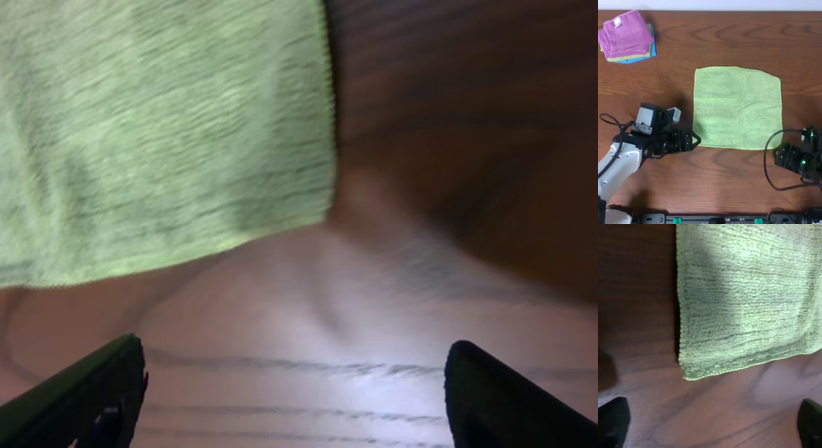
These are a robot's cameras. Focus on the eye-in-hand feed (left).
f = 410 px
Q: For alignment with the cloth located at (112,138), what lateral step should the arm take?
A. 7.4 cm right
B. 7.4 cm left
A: B
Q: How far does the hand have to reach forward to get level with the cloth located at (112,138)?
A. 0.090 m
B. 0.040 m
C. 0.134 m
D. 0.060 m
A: A
